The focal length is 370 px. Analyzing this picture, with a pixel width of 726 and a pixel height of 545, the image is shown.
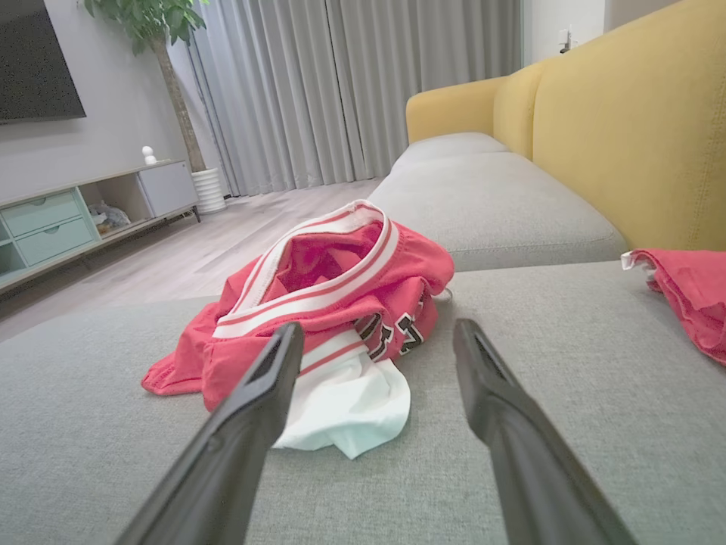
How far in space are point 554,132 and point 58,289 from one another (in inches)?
95.53

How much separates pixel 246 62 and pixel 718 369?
162.98 inches

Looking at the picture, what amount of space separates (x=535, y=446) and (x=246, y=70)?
4198mm

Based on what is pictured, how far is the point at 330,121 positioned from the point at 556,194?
10.540ft

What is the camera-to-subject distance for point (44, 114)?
7.167 ft

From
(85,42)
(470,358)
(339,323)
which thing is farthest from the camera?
(85,42)

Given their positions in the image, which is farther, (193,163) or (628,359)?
(193,163)

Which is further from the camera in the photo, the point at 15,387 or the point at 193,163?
the point at 193,163

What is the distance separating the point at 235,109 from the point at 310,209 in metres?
1.700

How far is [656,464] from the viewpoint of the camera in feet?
0.579

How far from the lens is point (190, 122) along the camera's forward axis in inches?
129.15

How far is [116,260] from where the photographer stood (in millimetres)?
2387

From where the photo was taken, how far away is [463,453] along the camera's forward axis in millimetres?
202

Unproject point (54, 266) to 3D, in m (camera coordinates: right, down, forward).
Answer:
(-1.563, -0.032, 1.901)

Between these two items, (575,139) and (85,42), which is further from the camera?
(85,42)

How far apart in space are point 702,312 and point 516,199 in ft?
1.851

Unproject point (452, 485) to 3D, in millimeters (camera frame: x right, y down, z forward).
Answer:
(47, 112, 186)

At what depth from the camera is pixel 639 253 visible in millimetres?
311

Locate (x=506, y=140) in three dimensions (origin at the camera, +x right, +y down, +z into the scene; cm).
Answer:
(72.9, -66.9, 192.9)

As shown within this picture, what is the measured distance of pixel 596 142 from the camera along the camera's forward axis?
801mm

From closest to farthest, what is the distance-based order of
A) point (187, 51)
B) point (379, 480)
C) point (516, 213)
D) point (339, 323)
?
point (379, 480)
point (339, 323)
point (516, 213)
point (187, 51)

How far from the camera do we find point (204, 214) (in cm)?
334.3

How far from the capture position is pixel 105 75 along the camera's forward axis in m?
2.750
